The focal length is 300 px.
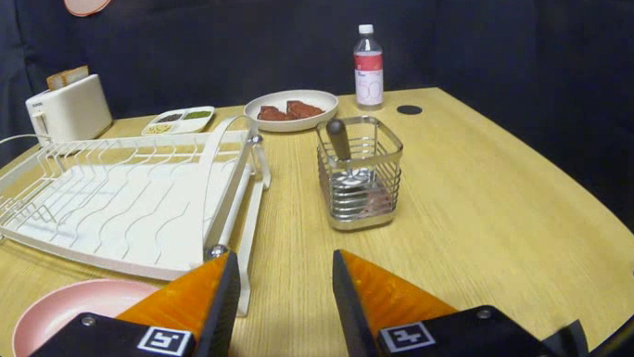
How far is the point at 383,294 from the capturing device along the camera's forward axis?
0.360 feet

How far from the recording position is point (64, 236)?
0.283 m

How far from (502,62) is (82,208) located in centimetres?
102.5

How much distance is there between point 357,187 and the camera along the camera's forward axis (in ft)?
0.921

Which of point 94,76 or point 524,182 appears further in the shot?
point 94,76

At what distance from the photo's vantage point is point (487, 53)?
0.680 metres

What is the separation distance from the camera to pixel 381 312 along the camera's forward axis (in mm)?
97

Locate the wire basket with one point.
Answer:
[359,173]

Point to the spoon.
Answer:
[339, 143]

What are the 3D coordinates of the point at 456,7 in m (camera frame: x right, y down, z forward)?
(0.383, -0.479, 0.607)

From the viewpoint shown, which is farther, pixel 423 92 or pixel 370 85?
pixel 423 92

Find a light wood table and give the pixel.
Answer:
[495, 222]

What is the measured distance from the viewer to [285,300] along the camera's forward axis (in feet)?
0.766

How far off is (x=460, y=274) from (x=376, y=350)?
0.643 feet

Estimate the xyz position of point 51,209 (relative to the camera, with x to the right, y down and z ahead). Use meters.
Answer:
(-0.387, 0.075, 0.323)

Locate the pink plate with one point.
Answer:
[73,310]

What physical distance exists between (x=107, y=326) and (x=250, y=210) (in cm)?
25.6

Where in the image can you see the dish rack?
[115,208]

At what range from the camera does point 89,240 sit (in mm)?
287

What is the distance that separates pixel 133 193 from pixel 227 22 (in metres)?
0.546

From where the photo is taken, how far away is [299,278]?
25.4 cm

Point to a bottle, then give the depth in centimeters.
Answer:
(368, 67), 53.2 centimeters

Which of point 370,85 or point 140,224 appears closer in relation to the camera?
point 140,224
